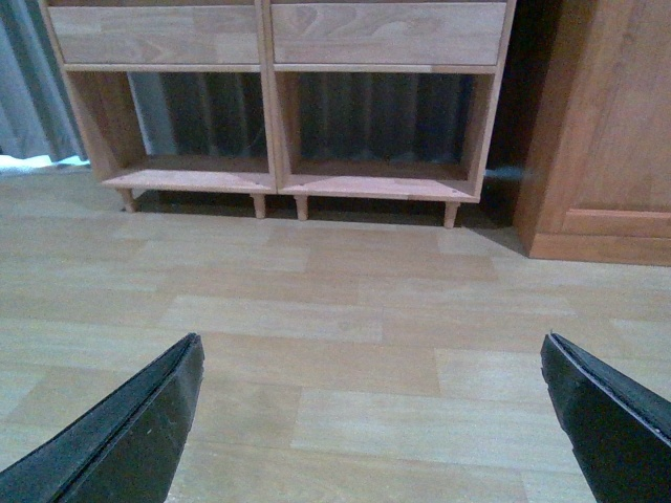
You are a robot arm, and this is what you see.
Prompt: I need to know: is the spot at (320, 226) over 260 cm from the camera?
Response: No

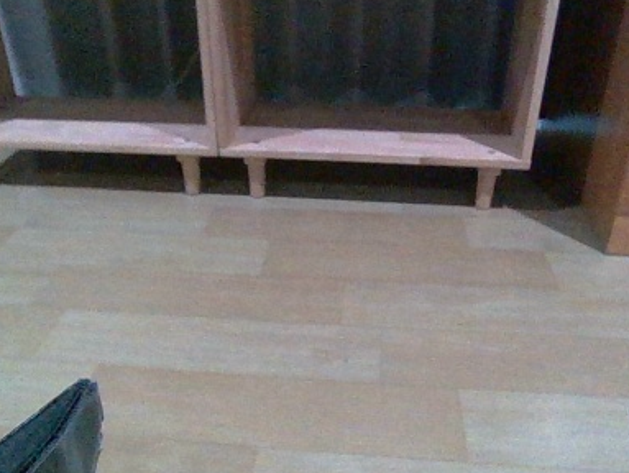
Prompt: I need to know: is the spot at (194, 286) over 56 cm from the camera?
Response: Yes

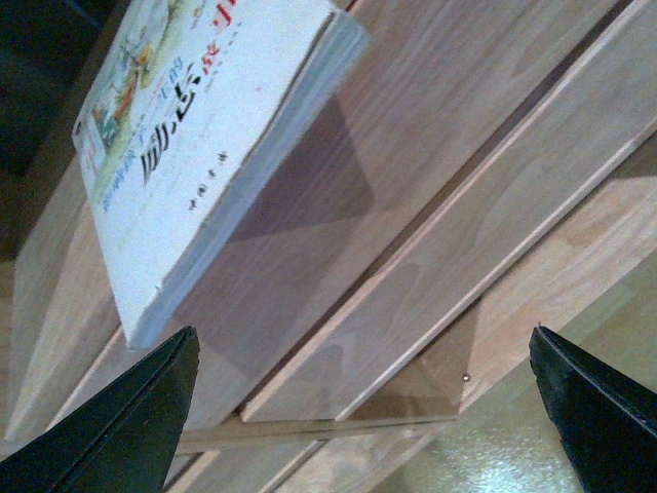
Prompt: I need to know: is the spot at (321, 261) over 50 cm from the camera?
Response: No

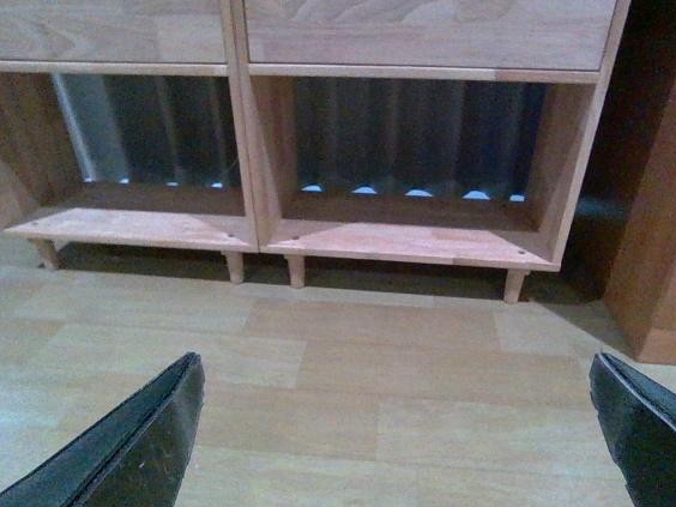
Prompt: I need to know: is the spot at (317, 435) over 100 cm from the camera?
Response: No

